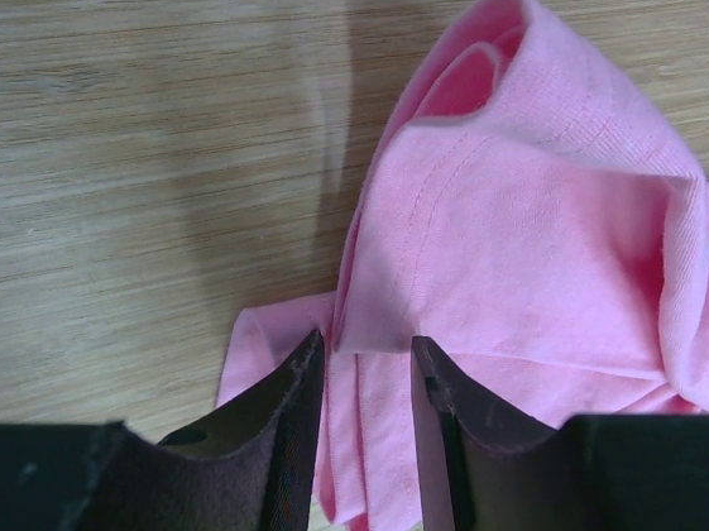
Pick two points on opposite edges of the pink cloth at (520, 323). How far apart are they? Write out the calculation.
Real span ≈ 16.3 cm
Edge pixels: (342, 521), (684, 143)
Span in the image = √((684 - 342)² + (521 - 143)²) = 510 px
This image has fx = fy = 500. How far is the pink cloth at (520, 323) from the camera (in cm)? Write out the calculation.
Distance = focal length · real span / span in the image = 500 · 16.3 / 510 = 16.0 cm
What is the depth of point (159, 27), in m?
0.10
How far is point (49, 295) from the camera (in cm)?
12.2
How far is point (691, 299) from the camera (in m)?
0.18
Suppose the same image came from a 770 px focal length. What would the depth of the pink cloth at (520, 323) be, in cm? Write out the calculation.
Distance = focal length · real span / span in the image = 770 · 16.3 / 510 = 24.6 cm
